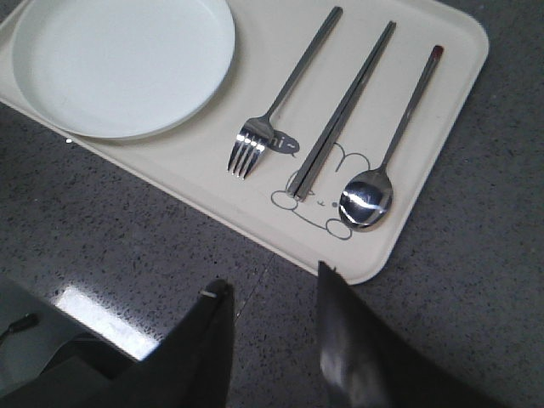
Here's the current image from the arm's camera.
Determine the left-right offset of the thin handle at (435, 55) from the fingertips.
138 mm to the right

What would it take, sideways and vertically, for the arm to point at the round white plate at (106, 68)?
145 mm to the left; 45 mm up

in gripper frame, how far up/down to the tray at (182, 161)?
21 mm down

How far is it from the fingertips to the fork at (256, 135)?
approx. 223 mm

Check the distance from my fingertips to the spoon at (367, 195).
approx. 207 mm

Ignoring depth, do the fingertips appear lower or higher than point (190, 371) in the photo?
higher

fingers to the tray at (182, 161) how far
approx. 235 mm

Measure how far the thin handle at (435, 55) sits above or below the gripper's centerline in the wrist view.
55 mm up

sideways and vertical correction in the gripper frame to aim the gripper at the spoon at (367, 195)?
68 mm to the right; 39 mm down

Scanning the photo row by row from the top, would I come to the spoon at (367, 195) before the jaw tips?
yes

